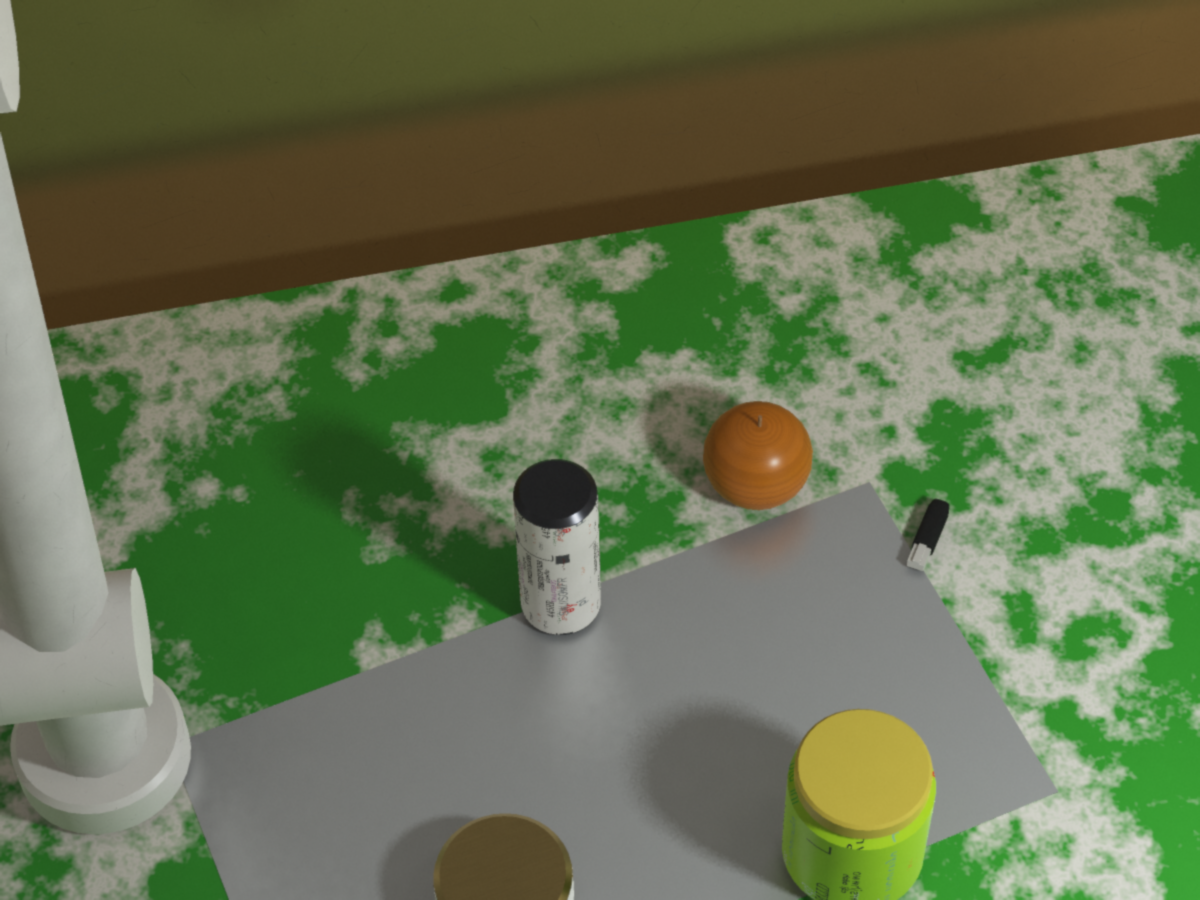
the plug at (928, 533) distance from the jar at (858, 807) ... 0.3 meters
